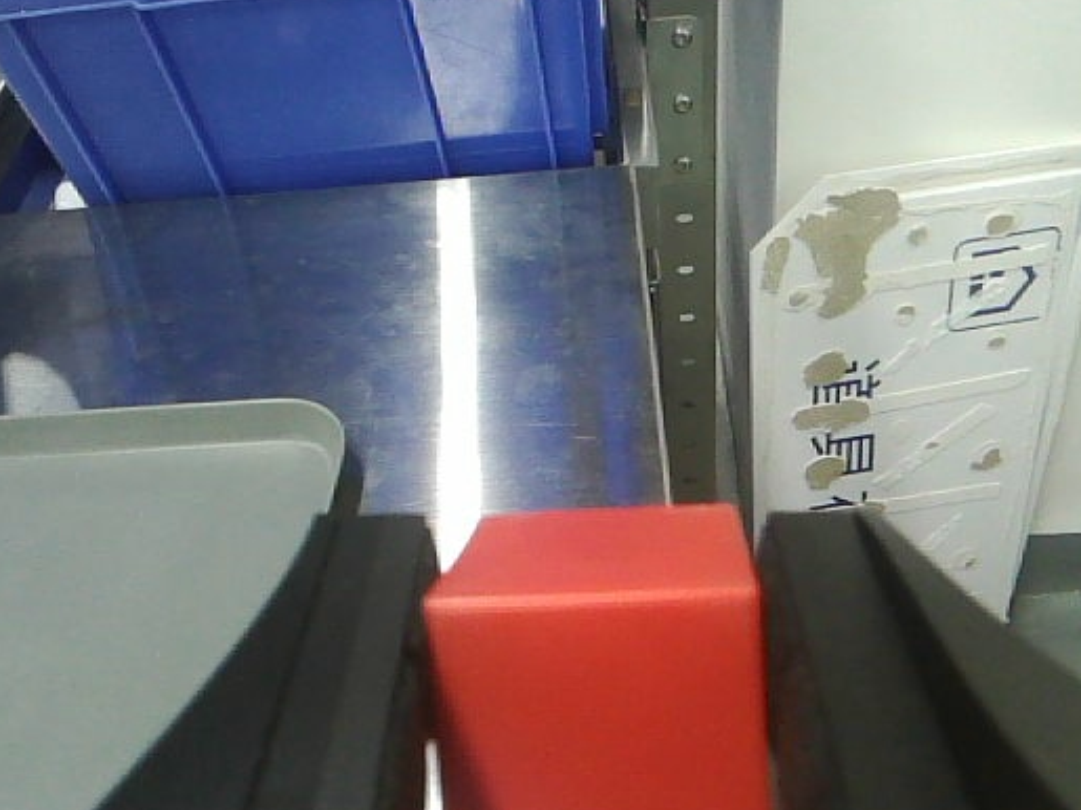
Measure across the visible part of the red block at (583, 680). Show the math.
Actual size ≈ 3.2 cm
Opposite edges: (435, 690), (766, 668)
Size in the image = √((766 - 435)² + (690 - 668)²) = 332 px
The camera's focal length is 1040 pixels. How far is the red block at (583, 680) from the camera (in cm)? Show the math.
Distance from the camera = focal length × actual size / size in the image = 1040 × 3.2 / 332 = 10.0 cm
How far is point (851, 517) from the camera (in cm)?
11.1
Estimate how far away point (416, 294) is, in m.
0.505
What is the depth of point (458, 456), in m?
0.419
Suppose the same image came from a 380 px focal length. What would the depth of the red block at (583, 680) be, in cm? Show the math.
Distance from the camera = focal length × actual size / size in the image = 380 × 3.2 / 332 = 3.7 cm
